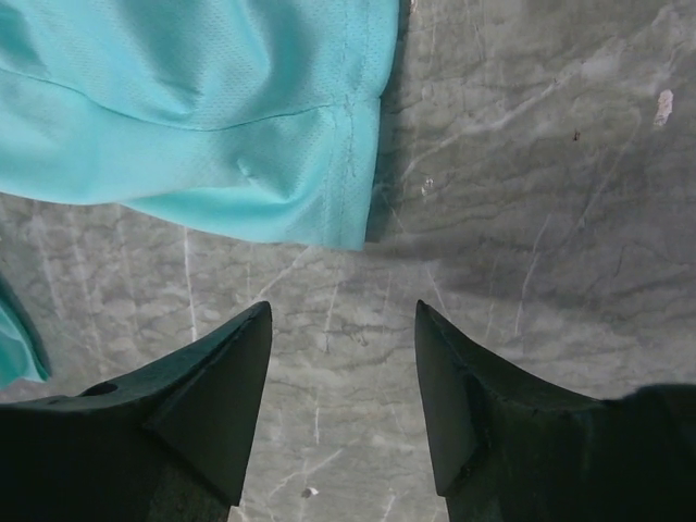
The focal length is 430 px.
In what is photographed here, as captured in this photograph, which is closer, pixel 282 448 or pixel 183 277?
pixel 183 277

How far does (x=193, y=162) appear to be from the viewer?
0.142m

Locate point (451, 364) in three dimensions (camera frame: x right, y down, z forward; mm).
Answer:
(20, 22, 90)

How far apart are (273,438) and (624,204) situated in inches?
8.56

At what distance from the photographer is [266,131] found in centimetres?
13.7

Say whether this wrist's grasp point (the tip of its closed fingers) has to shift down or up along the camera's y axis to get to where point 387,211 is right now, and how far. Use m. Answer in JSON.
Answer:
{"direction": "up", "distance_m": 0.035}

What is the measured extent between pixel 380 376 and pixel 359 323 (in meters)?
0.030

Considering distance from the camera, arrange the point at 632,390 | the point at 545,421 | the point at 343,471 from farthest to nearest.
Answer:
1. the point at 343,471
2. the point at 632,390
3. the point at 545,421

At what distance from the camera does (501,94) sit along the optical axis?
12.3cm

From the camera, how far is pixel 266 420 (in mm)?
244

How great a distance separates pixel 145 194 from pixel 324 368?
110mm

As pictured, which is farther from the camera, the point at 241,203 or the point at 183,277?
the point at 183,277

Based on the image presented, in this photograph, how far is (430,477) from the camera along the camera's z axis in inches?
8.57

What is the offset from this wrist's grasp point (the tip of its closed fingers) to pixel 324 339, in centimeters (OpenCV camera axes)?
(-0.9, 1.9, 4.7)

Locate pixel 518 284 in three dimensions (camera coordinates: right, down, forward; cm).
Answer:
(5.7, 0.9, 14.9)

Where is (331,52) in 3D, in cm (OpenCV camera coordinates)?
(-0.7, -6.1, 12.6)

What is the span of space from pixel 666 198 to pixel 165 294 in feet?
0.708

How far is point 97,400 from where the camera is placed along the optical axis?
65 mm

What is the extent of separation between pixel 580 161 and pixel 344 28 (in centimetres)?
7.8

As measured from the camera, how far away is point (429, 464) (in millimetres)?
213

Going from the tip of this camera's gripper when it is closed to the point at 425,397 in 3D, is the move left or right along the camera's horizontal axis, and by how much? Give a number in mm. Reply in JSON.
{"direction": "right", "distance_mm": 26}

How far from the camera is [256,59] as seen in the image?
12.5cm

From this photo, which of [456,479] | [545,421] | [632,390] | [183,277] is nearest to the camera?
[545,421]

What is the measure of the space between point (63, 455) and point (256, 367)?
78 millimetres

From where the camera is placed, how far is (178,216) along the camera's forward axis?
175 millimetres

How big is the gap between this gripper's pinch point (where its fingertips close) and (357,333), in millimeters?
41

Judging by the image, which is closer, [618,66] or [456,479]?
[456,479]
